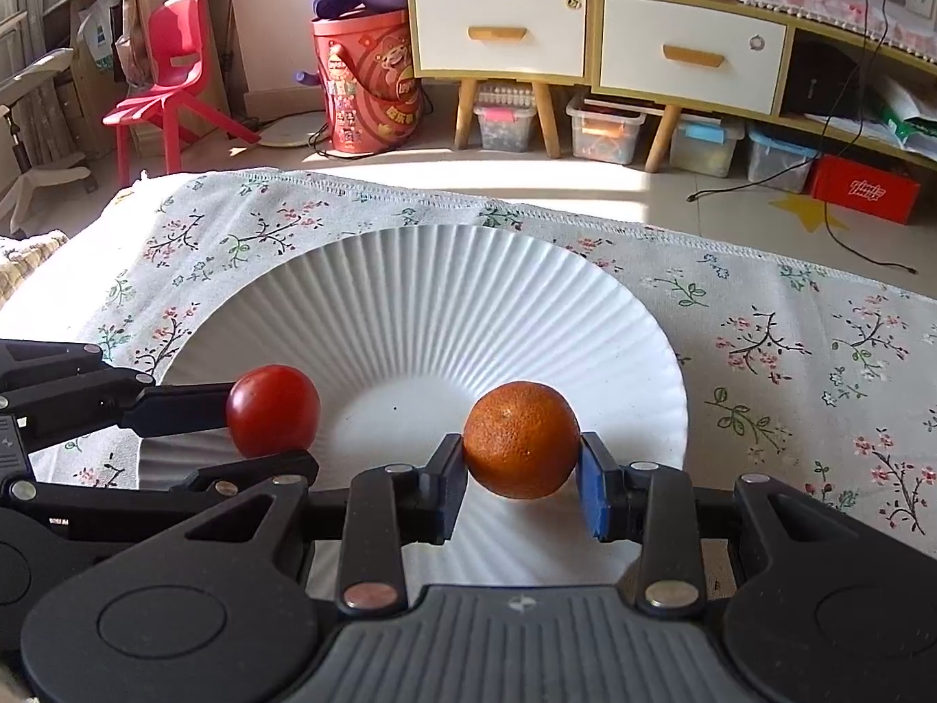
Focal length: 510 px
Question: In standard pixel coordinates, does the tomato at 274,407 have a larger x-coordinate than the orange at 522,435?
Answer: No

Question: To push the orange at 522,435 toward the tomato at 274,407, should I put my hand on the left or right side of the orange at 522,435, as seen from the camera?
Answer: Right

